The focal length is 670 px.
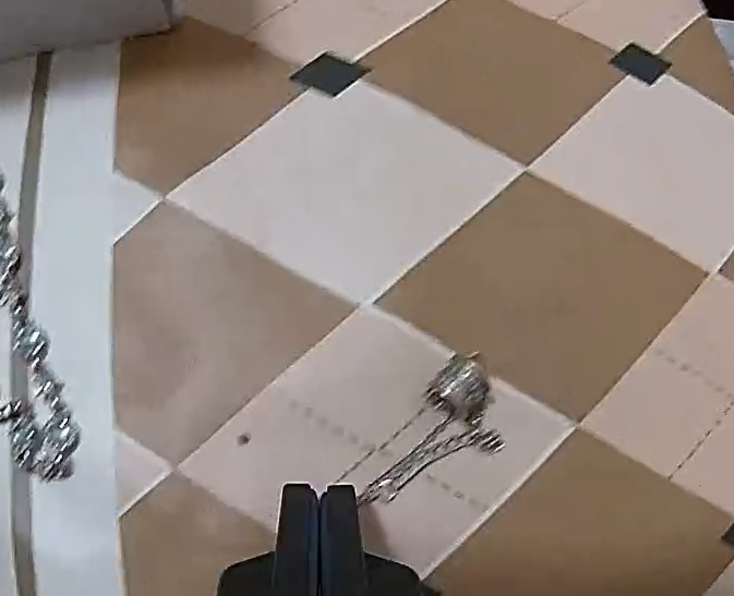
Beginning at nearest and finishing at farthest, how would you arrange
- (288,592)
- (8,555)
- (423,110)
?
(288,592)
(8,555)
(423,110)

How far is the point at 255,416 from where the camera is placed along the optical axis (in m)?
0.134

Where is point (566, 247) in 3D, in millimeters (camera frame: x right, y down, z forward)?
(45, -12, 148)

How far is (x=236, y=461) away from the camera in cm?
13.1

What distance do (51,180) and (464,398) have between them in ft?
0.357

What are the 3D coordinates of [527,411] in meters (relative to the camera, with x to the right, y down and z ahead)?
(0.034, 0.023, 0.136)

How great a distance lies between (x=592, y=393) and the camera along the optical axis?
138 millimetres

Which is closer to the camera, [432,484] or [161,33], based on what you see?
[432,484]

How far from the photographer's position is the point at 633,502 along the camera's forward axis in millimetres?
131

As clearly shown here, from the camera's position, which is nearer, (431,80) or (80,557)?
(80,557)

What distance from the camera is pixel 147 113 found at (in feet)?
0.511

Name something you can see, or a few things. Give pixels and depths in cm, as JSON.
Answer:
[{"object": "checkered cloth", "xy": [465, 160], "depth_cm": 15.4}]

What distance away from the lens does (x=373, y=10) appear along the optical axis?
0.168m

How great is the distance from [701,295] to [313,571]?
0.110 meters

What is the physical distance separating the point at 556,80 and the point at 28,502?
0.161 m

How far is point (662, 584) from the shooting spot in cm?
12.5

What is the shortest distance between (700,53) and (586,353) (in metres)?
0.101

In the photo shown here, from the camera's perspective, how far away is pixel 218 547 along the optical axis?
0.125 metres
